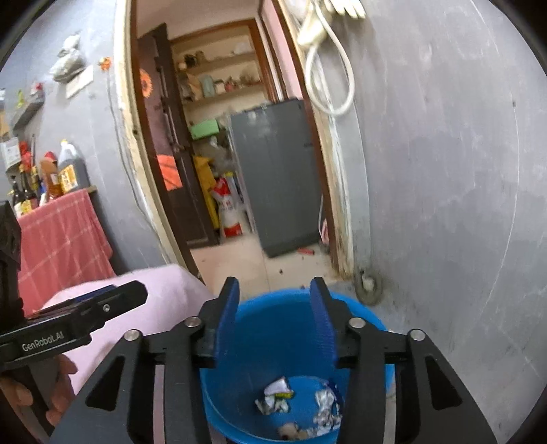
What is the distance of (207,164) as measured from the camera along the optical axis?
1547mm

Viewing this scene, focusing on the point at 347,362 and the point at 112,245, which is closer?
the point at 347,362

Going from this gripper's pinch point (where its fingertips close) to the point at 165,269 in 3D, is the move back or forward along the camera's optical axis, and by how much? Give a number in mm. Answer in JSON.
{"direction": "forward", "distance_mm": 215}

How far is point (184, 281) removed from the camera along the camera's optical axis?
330 mm

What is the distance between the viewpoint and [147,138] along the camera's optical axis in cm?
68.2

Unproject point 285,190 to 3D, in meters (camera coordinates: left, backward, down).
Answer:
(-0.077, -1.121, -0.203)

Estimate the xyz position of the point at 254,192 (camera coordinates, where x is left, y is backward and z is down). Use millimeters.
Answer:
(88, -1097, -186)

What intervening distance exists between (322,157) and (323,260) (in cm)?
57.8

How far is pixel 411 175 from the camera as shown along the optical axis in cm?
48.2

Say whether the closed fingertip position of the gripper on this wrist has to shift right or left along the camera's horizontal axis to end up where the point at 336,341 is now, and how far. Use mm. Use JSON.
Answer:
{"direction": "right", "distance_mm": 25}

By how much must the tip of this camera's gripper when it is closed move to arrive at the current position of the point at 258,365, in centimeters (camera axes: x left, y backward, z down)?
(2.6, -23.4, 24.4)

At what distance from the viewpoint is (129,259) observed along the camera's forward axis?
0.743 m

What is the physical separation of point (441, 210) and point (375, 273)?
0.524m

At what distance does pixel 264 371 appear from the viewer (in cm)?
37.9

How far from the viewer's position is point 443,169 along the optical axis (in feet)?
1.155

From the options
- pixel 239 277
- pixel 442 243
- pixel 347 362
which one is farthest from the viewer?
pixel 239 277

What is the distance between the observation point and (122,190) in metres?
0.651

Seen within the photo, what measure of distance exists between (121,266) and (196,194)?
856 millimetres

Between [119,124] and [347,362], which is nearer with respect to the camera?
[347,362]

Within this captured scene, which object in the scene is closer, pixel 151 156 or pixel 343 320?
pixel 343 320

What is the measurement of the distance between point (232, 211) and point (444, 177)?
4.832 ft

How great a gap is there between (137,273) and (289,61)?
5.177ft

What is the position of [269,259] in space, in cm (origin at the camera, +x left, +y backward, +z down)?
(1.3, -126.7, 18.9)

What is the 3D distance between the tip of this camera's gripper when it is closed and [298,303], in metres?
0.235

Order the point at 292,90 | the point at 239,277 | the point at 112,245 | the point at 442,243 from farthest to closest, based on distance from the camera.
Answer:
1. the point at 292,90
2. the point at 239,277
3. the point at 112,245
4. the point at 442,243

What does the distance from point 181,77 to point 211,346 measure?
219.7 cm

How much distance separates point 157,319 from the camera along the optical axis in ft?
0.749
